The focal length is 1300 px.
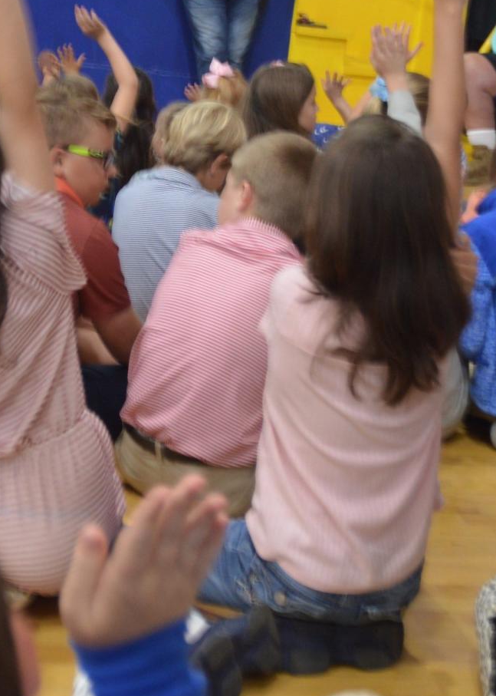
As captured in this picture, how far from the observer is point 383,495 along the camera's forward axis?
2.13 m

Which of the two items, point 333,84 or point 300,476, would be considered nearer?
point 300,476

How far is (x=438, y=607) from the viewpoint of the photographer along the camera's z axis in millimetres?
2474

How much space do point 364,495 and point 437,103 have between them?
753 mm

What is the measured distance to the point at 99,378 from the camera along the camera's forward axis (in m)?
2.94

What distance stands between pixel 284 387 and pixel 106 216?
246 centimetres

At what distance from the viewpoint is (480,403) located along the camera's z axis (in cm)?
349

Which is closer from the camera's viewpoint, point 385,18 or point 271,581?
point 271,581

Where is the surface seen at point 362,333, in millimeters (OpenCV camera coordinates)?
(179, -23, 2044)

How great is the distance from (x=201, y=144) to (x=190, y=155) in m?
0.04

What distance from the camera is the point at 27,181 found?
205 cm

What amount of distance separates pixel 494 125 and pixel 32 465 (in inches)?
195

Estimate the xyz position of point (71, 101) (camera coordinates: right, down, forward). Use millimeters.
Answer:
(-412, -575, 3048)

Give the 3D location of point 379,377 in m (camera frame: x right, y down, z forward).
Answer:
(0.21, 0.05, 2.07)

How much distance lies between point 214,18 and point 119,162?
2270 mm

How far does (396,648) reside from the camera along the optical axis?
2.22 metres

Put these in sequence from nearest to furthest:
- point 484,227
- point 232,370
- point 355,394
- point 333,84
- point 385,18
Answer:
point 355,394 < point 232,370 < point 484,227 < point 333,84 < point 385,18

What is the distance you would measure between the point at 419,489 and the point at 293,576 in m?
0.26

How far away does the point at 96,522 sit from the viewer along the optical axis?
2228 mm

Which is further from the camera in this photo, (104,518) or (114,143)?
(114,143)

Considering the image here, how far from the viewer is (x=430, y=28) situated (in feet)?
23.2

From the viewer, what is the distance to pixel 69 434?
2203 mm

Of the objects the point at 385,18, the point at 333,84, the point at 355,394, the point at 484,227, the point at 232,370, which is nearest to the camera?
the point at 355,394
